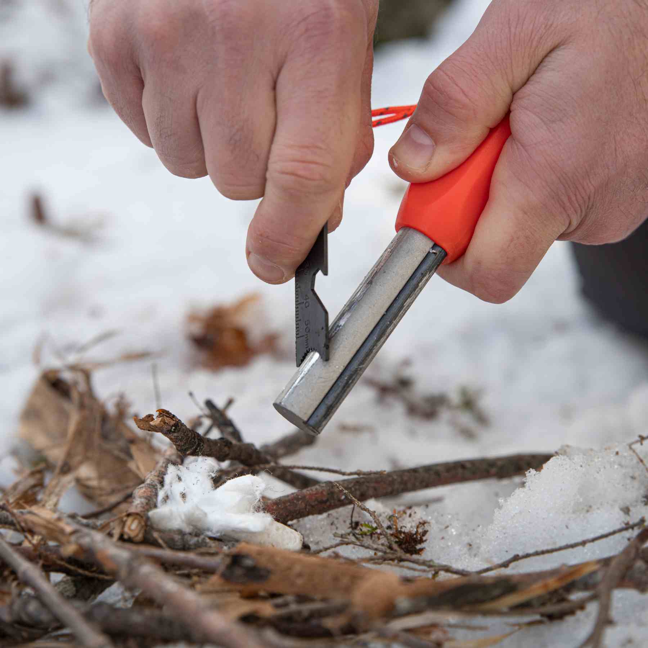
I'm checking: the broken stick at (398,483) further than 16 centimetres from the camera? Return a boolean.
Answer:
True
Determine the distance from the ferrocerium rod at (359,330) to the broken stick at (398,483).
Answer:
5.3 centimetres.
What distance separates the ferrocerium rod from the camera?
Answer:
27.8 centimetres.
how far away is point (450,112) from the camera in this shot
Answer:
28.5 centimetres.
distance camera point (315,131)
Answer:
25.5 centimetres.
